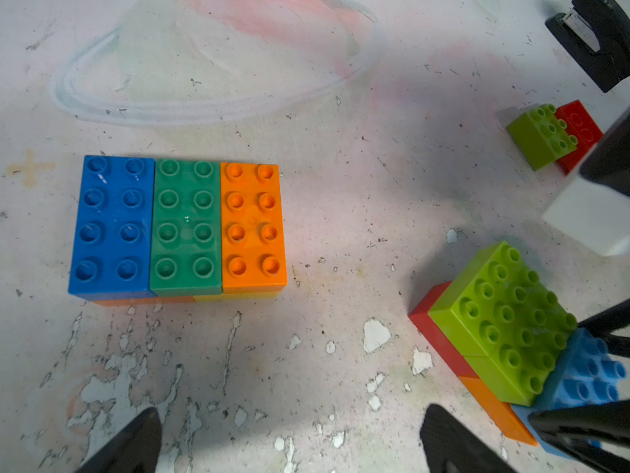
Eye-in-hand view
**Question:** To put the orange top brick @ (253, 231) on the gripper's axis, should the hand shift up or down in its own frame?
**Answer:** The gripper should go up.

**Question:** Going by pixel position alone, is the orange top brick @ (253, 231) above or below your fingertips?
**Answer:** In the photo, the orange top brick @ (253, 231) is above the fingertips.

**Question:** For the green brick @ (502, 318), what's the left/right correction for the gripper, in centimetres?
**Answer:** Something like 11.3 cm right.

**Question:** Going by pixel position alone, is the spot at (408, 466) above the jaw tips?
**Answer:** No.

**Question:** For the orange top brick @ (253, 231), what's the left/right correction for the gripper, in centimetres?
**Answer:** Something like 2.0 cm left.

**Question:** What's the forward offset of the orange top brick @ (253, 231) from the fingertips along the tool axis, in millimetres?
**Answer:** About 68 mm along the axis.

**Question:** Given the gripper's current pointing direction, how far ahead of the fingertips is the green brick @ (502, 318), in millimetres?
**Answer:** Close to 55 mm.

